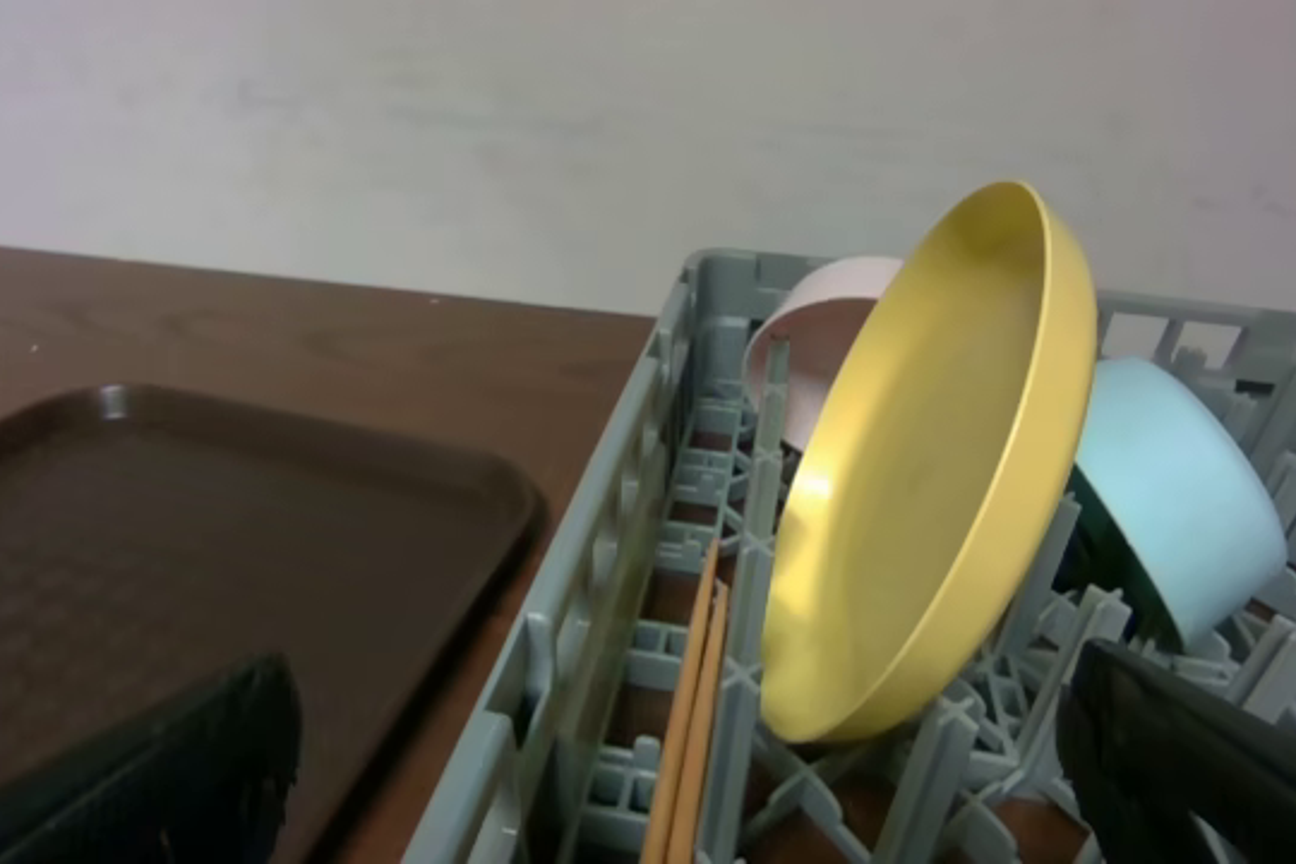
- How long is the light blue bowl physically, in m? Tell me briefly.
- Maybe 0.097 m.
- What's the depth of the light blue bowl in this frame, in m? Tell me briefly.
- Depth: 0.266 m.
